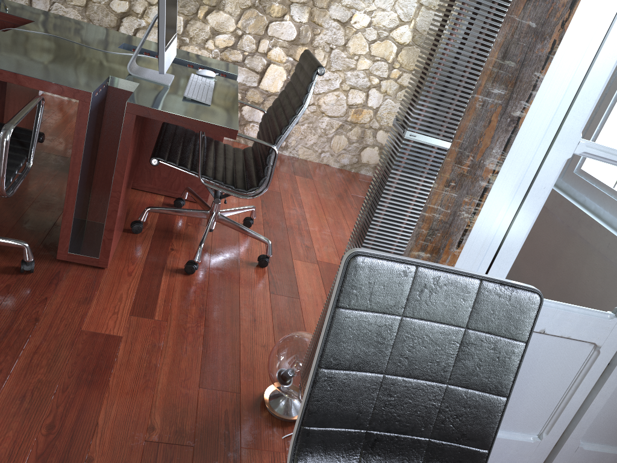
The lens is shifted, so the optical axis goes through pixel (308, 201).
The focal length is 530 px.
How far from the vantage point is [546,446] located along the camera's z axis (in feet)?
5.73

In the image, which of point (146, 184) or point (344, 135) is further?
point (344, 135)

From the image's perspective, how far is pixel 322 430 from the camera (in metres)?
1.04

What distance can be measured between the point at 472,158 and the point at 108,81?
159 centimetres

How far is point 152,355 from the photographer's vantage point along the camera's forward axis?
6.16 ft

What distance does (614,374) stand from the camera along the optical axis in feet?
5.39

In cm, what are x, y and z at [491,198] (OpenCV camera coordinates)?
(46, -1, 133)

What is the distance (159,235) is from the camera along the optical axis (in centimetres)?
262

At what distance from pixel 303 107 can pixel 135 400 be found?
129 centimetres

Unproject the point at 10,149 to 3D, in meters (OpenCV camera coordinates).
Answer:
(-1.08, -0.19, 1.94)

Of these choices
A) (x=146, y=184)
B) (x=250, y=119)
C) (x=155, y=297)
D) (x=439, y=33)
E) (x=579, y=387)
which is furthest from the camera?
(x=250, y=119)

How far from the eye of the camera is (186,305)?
2186 millimetres

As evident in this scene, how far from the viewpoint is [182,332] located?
2031mm

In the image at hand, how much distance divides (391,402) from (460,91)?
2.23 ft

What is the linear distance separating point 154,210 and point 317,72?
1021 millimetres

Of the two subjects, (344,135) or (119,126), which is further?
(344,135)

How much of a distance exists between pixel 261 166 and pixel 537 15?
4.94ft

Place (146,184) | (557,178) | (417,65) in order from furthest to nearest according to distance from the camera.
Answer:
(146,184)
(557,178)
(417,65)

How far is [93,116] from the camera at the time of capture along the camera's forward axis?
2047mm

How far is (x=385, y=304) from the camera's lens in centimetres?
101

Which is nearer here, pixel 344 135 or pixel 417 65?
pixel 417 65

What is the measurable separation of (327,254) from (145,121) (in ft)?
4.00

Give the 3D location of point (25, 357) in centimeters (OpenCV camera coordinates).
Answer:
(-90, 50, 170)
